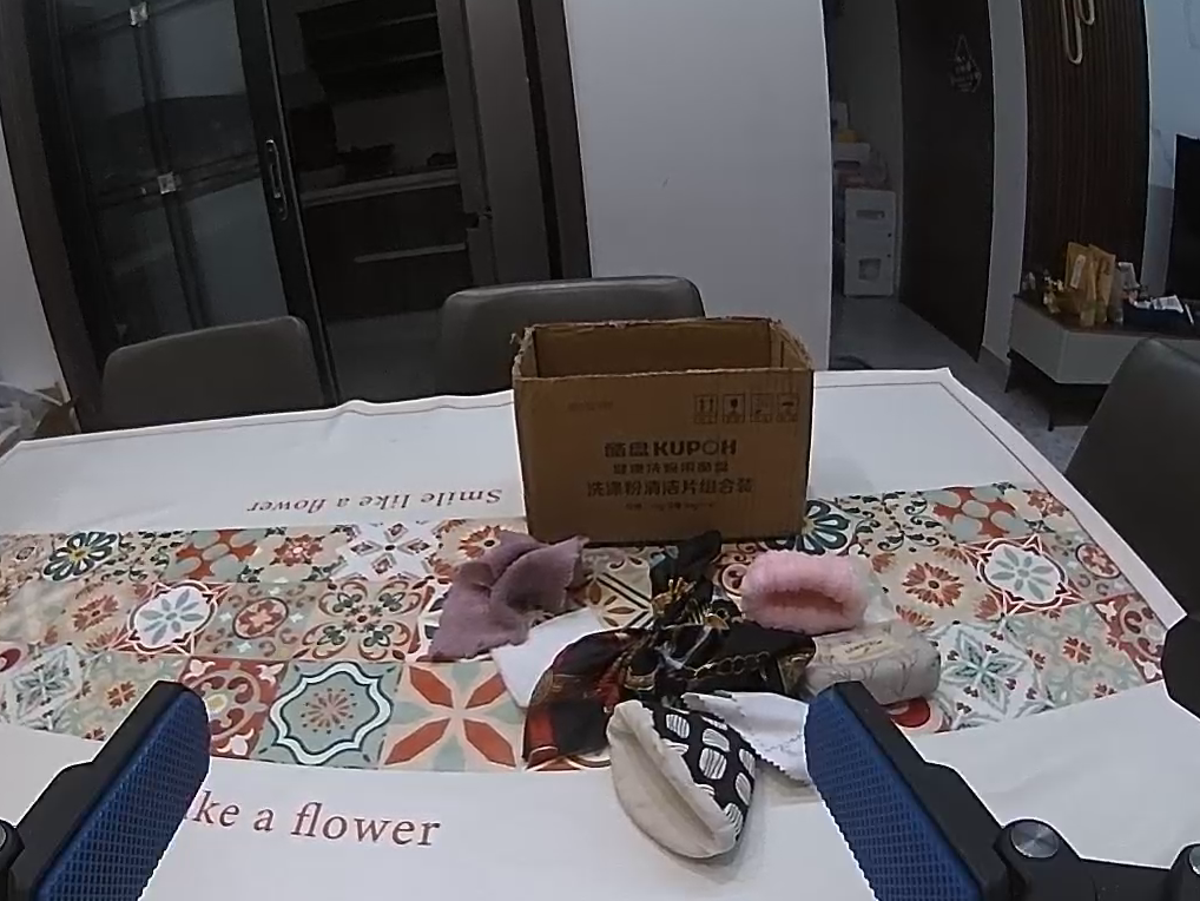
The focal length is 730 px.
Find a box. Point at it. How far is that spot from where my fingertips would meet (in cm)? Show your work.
Where the fingertips would meet: at (505, 670), depth ≈ 13.1 cm
Box: at (676, 427), depth ≈ 53.8 cm
Ahead = object depth − fingertip depth = 53.8 − 13.1 = 40.7 cm
Right of the fingertips ≈ 12.8 cm
Down from the fingertips ≈ -7.5 cm
Straight-line distance = √(ahead² + right² + down²) = √(40.7² + 12.8² + (-7.5)²) = 43.3 cm
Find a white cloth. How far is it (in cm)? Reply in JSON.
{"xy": [525, 661], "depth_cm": 49.0}
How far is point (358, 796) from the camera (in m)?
0.406
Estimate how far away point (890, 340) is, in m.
2.946
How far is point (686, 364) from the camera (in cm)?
66.1
